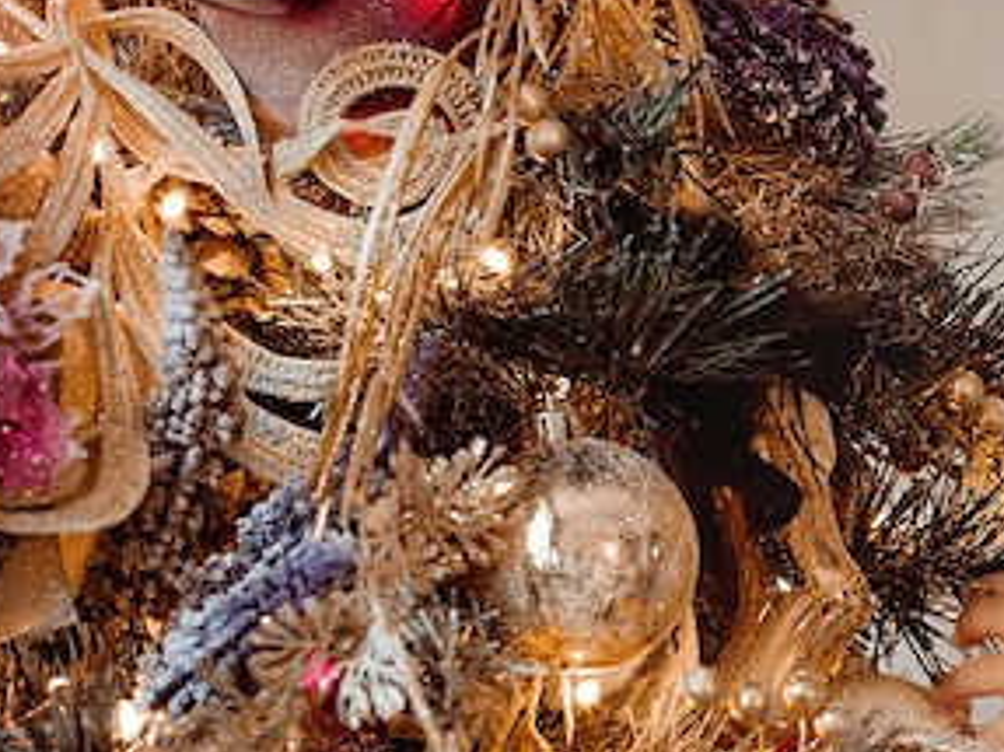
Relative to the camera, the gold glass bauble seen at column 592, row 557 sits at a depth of 108.1 centimetres.
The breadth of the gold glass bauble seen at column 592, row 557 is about 7.7 centimetres.
